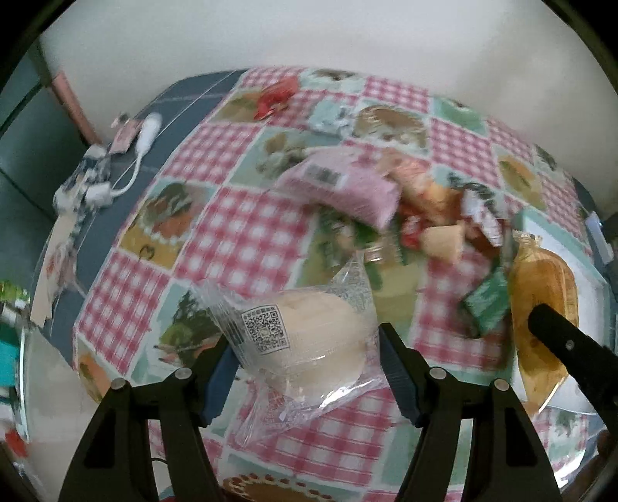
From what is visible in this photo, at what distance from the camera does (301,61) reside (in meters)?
0.379

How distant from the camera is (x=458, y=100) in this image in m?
0.320

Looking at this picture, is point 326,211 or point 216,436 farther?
point 326,211

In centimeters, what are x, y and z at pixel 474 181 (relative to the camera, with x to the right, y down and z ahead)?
(22.6, -11.4, 25.0)

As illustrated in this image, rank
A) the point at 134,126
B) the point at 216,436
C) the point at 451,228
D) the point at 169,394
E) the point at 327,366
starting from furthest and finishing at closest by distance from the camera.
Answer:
1. the point at 134,126
2. the point at 451,228
3. the point at 216,436
4. the point at 327,366
5. the point at 169,394

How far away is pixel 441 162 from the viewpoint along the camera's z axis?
263 millimetres

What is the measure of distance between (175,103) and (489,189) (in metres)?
0.627

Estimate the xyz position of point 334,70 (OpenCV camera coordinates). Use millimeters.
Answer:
(52, -382, 346)

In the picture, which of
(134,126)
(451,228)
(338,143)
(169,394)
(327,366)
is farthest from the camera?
(134,126)

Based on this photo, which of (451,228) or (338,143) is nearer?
(451,228)

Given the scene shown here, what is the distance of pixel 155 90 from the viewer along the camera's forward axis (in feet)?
1.666

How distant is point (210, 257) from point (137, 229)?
13.1 centimetres

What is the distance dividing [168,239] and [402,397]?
0.871 feet

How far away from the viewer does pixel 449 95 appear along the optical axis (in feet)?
1.060

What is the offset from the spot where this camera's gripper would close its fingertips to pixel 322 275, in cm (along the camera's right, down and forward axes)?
(1.3, -2.6, 8.1)

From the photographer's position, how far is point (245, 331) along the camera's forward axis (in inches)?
3.63

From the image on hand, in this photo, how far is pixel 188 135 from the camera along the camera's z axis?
1.029 feet

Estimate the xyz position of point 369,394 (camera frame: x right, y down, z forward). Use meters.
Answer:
(0.050, 0.105, 0.169)

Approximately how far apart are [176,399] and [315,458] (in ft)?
0.480

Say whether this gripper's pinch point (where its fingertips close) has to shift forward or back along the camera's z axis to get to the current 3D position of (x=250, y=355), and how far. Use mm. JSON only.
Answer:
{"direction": "back", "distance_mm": 36}

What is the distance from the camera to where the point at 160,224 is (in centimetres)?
24.6

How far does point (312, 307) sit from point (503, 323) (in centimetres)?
22.0

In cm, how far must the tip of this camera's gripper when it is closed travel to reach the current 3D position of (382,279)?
10.4

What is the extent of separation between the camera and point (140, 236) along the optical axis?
24.1 cm

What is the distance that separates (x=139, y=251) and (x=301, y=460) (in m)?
0.278

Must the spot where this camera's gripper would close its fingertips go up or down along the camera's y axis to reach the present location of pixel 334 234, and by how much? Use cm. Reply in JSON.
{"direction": "up", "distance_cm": 6.1}

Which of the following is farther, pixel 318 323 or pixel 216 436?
pixel 216 436
